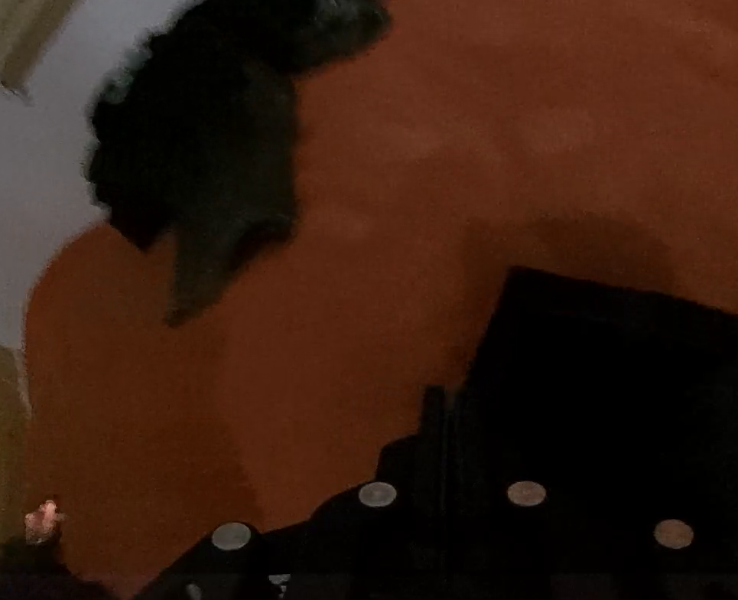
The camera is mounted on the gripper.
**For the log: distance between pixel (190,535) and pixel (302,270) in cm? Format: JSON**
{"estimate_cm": 21.9}

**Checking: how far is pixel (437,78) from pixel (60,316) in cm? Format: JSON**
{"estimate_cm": 78.8}

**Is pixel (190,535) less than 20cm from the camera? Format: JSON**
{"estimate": false}

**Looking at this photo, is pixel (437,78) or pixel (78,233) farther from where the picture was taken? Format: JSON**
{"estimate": "pixel (78,233)"}

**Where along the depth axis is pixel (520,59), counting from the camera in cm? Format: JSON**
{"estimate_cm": 30.9}

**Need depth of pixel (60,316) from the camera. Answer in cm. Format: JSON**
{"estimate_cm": 75.7}

